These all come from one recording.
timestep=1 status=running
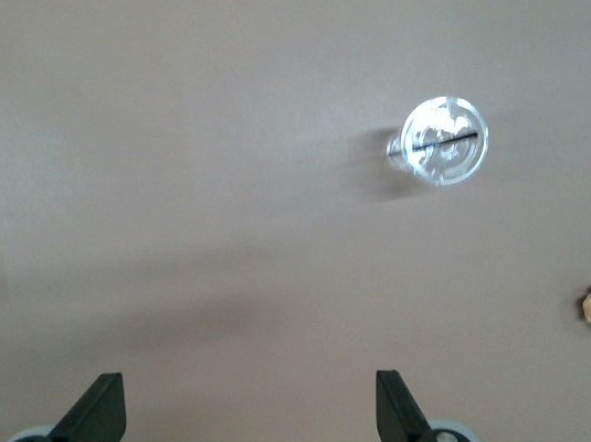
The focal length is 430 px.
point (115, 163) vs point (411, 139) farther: Point (115, 163).
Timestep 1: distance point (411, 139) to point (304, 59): 215 millimeters.
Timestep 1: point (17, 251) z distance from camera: 617 millimeters.
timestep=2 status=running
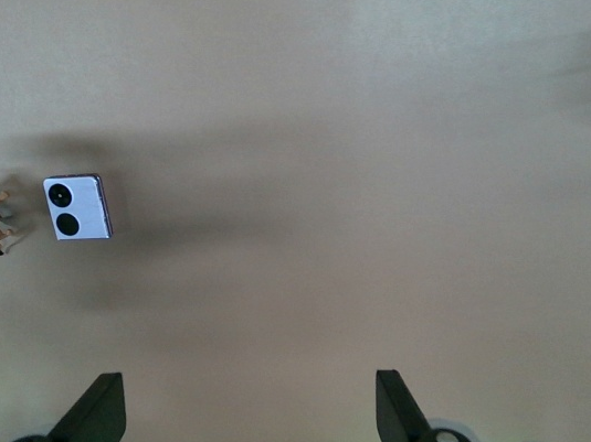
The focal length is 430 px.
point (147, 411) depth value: 667 millimeters.
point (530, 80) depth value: 465 millimeters.
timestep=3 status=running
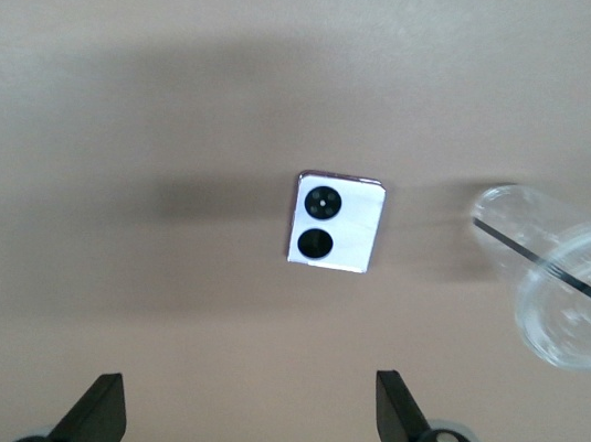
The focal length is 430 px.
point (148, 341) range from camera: 458 millimeters.
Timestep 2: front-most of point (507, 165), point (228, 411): Point (507, 165).
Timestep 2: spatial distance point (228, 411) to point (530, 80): 600 millimeters.
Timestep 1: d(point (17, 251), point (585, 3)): 893 millimeters.
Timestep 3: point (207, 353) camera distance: 461 millimeters.
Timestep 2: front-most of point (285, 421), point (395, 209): Point (395, 209).
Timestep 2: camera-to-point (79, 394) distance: 666 millimeters.
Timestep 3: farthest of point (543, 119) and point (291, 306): Point (291, 306).
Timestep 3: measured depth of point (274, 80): 351 millimeters.
